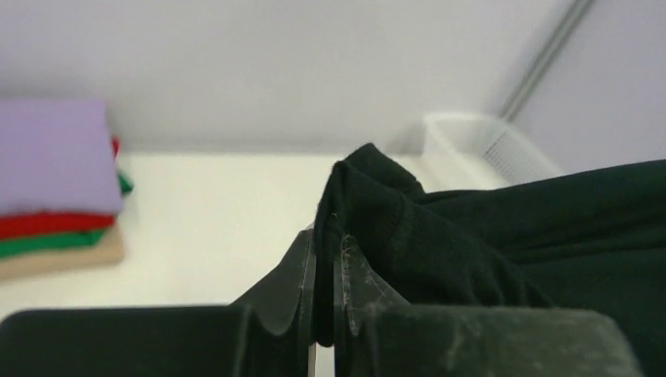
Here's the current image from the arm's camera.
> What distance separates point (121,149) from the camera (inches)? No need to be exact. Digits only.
28
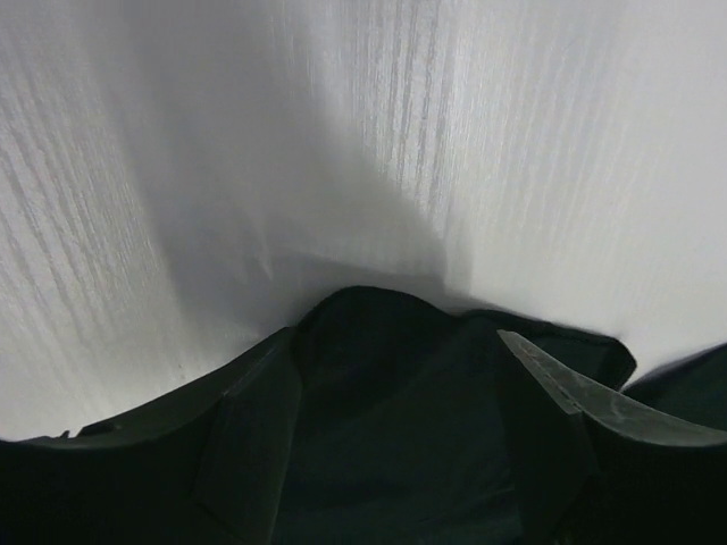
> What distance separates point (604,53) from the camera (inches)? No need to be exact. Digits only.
5
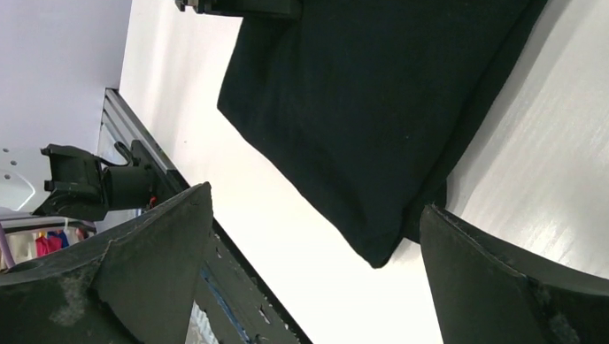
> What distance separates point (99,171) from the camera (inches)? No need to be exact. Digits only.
20
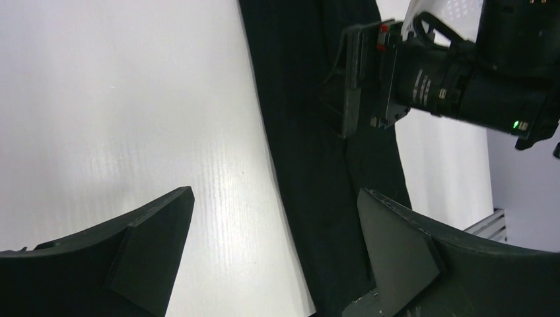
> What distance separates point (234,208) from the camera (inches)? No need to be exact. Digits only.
11
